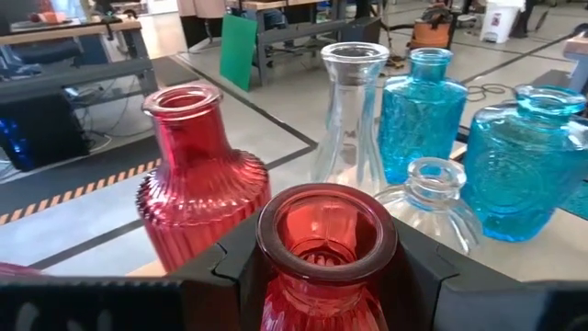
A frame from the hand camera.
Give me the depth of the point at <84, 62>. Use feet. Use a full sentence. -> In this image, the depth of the point at <84, 62> is roughly 10.5 feet.
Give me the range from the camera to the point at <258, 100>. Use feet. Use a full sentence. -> From the lens, the point at <258, 100> is about 10.0 feet away.
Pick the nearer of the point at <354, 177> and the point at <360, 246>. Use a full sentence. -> Of the point at <354, 177> and the point at <360, 246>, the lower depth value goes to the point at <360, 246>.
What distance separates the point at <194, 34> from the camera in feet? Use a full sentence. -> The point at <194, 34> lies at roughly 15.8 feet from the camera.
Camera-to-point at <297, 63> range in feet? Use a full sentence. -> The depth at the point at <297, 63> is 13.1 feet.
